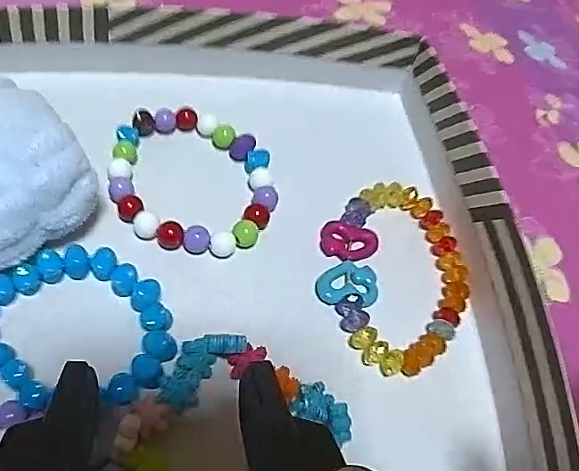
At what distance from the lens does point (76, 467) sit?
0.083m

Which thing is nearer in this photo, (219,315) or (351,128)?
(219,315)

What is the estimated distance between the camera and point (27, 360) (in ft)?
0.509

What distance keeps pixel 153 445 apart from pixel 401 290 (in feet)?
0.349

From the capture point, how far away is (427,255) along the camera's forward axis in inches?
8.54

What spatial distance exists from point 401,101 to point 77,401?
218 mm

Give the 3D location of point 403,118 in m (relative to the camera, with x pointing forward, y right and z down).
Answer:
(0.261, 0.057, -0.056)

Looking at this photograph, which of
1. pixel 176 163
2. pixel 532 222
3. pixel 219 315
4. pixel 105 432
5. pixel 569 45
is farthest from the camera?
pixel 569 45

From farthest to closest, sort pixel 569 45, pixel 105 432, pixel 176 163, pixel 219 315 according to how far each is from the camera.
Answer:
pixel 569 45 > pixel 176 163 > pixel 219 315 > pixel 105 432

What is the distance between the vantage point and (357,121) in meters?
0.252

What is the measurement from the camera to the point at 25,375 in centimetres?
14.7

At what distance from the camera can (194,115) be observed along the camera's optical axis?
22.0 centimetres

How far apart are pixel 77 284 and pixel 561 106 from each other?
11.86 inches

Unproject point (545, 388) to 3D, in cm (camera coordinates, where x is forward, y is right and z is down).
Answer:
(16.3, 8.6, 4.9)

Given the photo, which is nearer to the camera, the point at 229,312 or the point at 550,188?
the point at 229,312

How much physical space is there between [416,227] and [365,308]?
4.7 cm

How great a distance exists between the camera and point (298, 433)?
0.316 feet

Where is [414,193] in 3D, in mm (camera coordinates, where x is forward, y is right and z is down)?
(229, 53, -18)

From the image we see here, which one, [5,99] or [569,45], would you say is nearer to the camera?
[5,99]

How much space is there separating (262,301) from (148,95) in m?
0.109

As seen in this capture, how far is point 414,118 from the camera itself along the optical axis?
25.5 centimetres

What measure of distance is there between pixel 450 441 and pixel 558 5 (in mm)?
406

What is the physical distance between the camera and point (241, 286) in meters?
0.190
